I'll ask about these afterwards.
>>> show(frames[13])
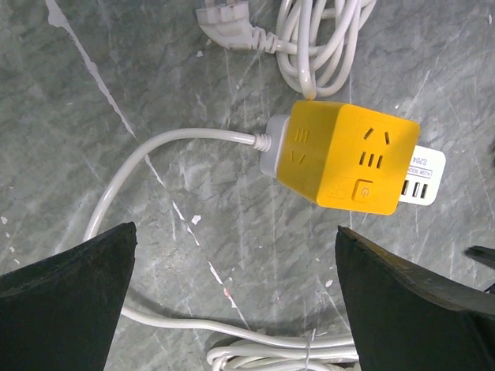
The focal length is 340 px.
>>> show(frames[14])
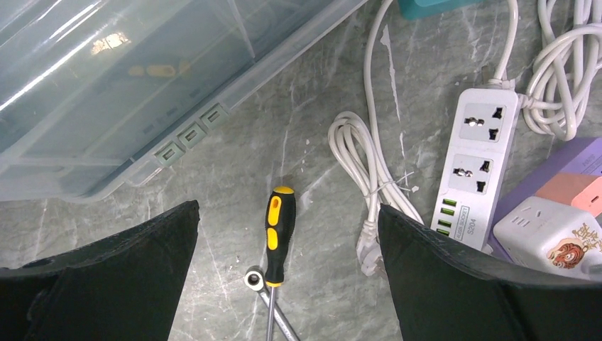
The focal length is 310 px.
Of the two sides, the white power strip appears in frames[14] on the right.
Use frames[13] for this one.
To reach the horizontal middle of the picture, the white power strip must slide left.
